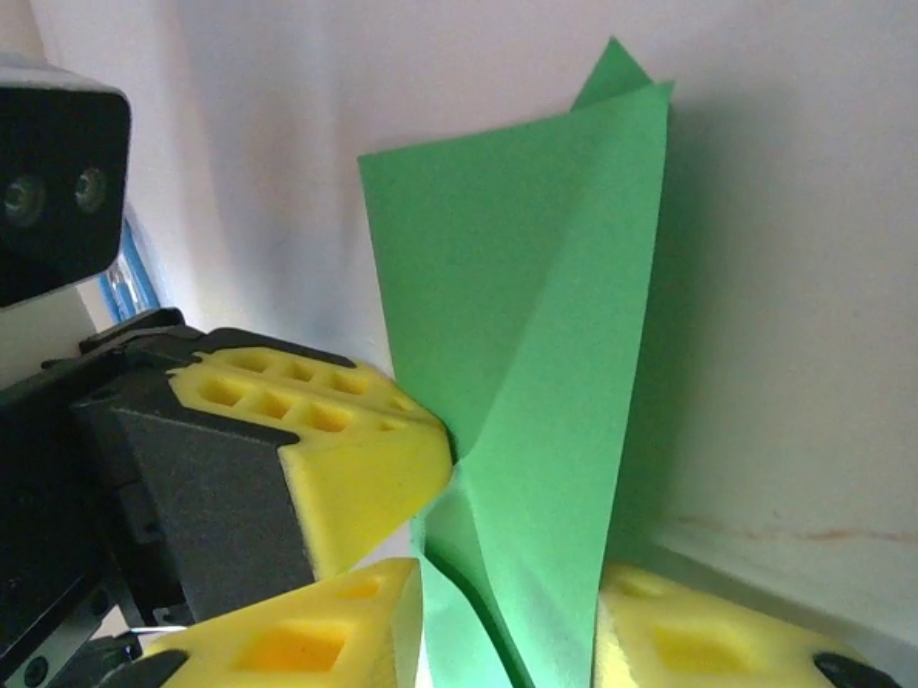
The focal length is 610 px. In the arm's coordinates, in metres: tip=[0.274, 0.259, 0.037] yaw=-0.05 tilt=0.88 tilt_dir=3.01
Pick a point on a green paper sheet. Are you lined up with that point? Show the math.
Green paper sheet: at (513, 232)
Where the gripper would land if lowered straight down: (596, 529)
Offset right in the image ≈ -0.024 m
Offset up in the image ≈ 0.048 m
Image right, in the arm's axes = (cos(yaw), sin(yaw)) = (cos(-0.05), sin(-0.05)) = (0.999, -0.050)
Image up, in the arm's axes = (-sin(yaw), cos(yaw)) = (0.050, 0.999)
Move = offset right · image right + offset up · image up = -0.024 · (0.999, -0.050) + 0.048 · (0.050, 0.999) = (-0.022, 0.049) m
New position = tip + move = (0.274, 0.259) + (-0.022, 0.049) = (0.252, 0.308) m
Length of the move = √((-0.022)² + 0.049²) = 0.054 m
Lined up (within 0.02 m)? 0.054 ≥ 0.02, so no
